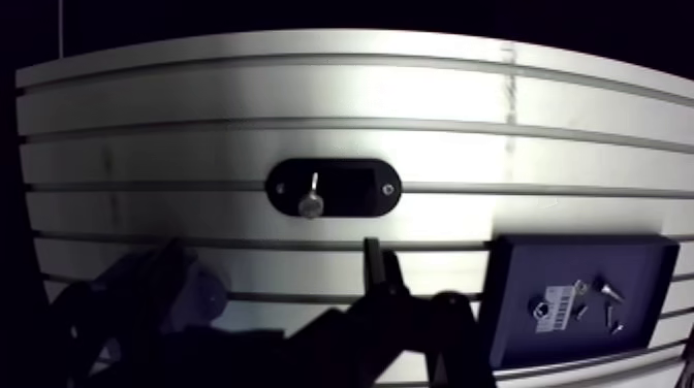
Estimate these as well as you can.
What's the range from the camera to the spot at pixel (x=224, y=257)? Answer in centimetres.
32.9 centimetres
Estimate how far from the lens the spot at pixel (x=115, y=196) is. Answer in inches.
12.4 inches
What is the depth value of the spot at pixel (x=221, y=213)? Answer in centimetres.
31.9 centimetres
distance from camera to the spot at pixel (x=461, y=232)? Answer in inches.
12.6 inches
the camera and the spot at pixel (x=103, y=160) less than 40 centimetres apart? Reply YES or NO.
YES
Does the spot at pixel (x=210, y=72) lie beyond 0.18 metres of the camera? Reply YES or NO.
YES
